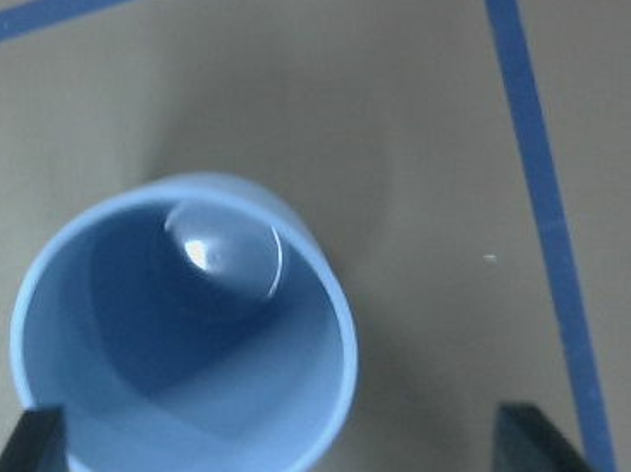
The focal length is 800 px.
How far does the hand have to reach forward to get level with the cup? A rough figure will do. Roughly 0.12 meters ahead of the tips.
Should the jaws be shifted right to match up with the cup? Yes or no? No
